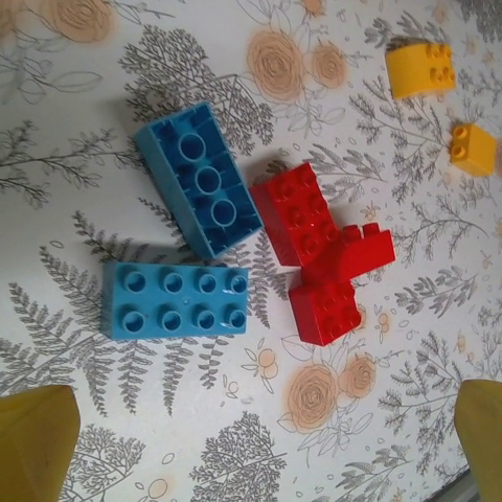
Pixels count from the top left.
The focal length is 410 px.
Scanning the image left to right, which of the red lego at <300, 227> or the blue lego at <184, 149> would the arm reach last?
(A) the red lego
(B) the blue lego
A
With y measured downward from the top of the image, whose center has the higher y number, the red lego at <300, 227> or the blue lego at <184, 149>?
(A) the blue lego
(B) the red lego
B
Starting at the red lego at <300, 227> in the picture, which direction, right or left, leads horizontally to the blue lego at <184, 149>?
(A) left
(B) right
A
